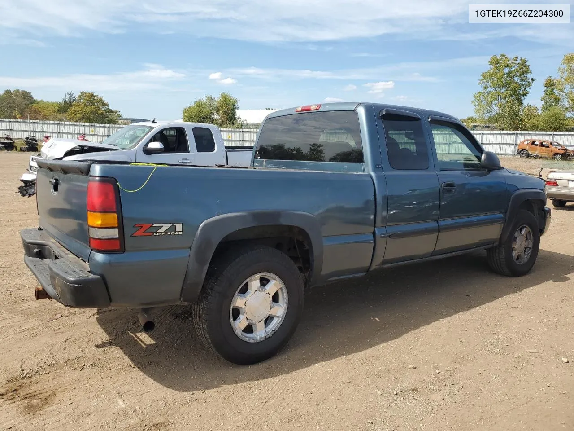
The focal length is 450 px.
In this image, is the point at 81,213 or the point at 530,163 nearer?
the point at 81,213

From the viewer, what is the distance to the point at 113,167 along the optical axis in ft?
8.66

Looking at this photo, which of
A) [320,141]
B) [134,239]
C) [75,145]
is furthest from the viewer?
[75,145]

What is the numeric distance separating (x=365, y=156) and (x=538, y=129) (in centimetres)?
4725

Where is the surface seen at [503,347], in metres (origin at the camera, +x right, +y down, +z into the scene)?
(1.76, 1.07, 3.64)

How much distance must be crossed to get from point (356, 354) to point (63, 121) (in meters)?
33.0

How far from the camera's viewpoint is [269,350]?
3328 millimetres

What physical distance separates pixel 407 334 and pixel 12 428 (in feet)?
9.59

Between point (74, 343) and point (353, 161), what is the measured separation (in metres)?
2.78

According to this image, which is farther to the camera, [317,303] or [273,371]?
[317,303]

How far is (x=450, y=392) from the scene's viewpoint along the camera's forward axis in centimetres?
299

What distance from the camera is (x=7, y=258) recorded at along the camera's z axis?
560 centimetres

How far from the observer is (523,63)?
45812 mm

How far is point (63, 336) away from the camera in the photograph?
3.64 metres

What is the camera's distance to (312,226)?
3.42m

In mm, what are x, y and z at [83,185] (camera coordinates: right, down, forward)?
(-1268, -189, 2791)

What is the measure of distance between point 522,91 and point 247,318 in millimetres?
51975

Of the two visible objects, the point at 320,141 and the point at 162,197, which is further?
the point at 320,141

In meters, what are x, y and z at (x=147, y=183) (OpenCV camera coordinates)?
(-0.85, -0.19, 2.72)

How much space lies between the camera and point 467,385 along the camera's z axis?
3.07 meters

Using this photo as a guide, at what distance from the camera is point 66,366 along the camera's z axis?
10.6 ft

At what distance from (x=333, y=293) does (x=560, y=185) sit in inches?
371

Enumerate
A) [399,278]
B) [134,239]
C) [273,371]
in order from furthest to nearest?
[399,278] → [273,371] → [134,239]
